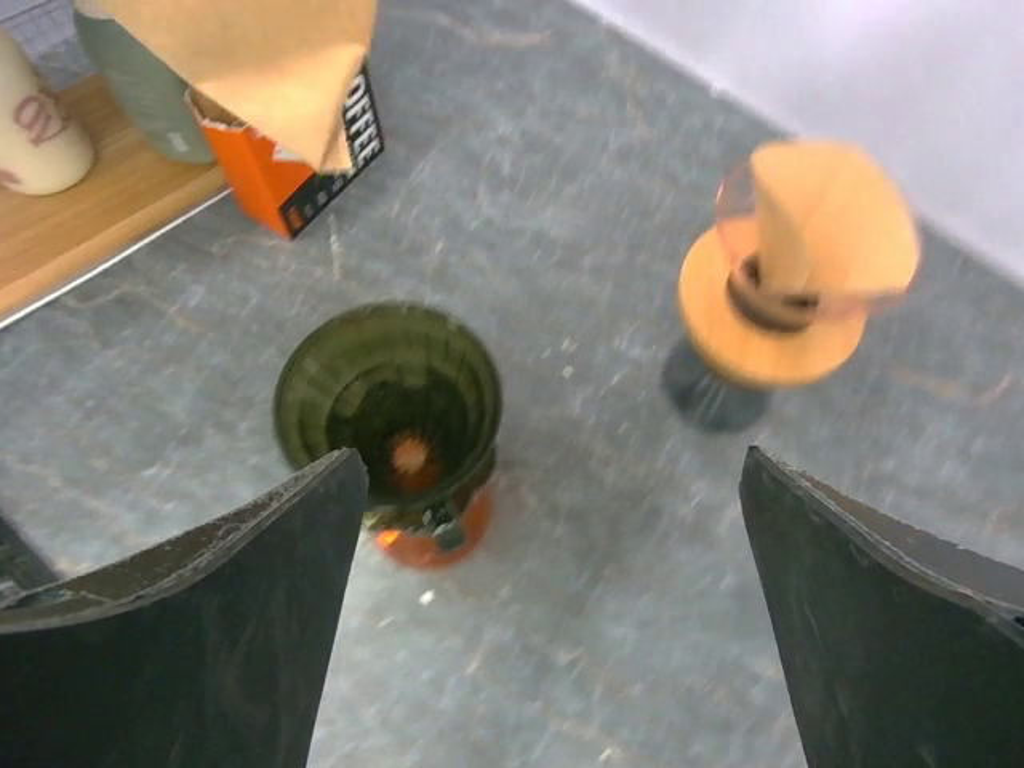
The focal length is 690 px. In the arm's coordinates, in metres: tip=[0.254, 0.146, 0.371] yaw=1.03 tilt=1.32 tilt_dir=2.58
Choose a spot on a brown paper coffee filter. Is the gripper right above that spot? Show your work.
Brown paper coffee filter: at (268, 55)
Going straight down, the gripper lands at: (527, 634)
Offset right in the image ≈ -0.074 m
Offset up in the image ≈ 0.110 m
Image right, in the arm's axes = (cos(yaw), sin(yaw)) = (cos(1.03), sin(1.03)) = (0.515, 0.857)
Image up, in the arm's axes = (-sin(yaw), cos(yaw)) = (-0.857, 0.515)
Move = offset right * image right + offset up * image up = -0.074 * (0.515, 0.857) + 0.110 * (-0.857, 0.515) = (-0.132, -0.007) m
New position = tip + move = (0.254, 0.146) + (-0.132, -0.007) = (0.122, 0.139) m
Distance to move = sqrt((-0.132)^2 + (-0.007)^2) = 0.132 m
Lined up (within 0.02 m)? 0.132 >= 0.02, so no
